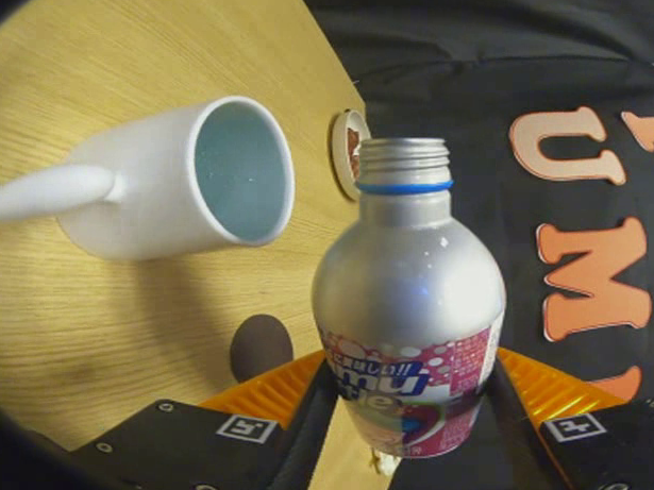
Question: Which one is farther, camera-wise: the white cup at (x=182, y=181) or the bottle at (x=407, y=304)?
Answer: white cup

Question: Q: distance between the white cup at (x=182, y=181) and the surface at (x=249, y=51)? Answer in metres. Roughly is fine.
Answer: 0.28

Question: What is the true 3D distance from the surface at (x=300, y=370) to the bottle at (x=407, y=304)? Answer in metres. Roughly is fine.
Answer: 0.06

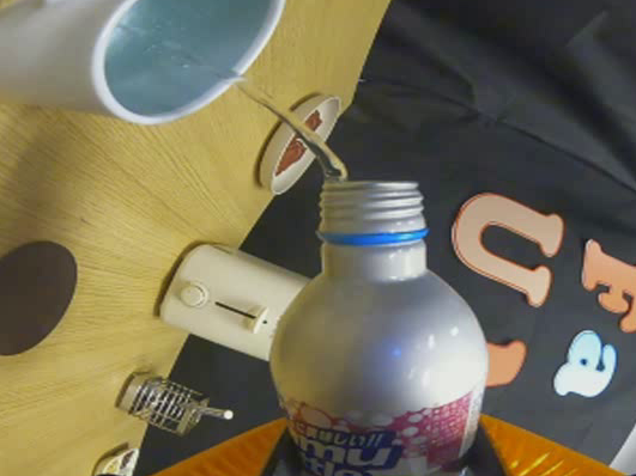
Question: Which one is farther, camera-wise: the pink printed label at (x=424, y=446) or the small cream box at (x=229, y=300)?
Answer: small cream box

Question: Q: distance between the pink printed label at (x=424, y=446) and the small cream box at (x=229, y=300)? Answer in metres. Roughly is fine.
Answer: 0.37

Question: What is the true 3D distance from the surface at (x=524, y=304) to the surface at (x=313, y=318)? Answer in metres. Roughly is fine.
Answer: 0.79

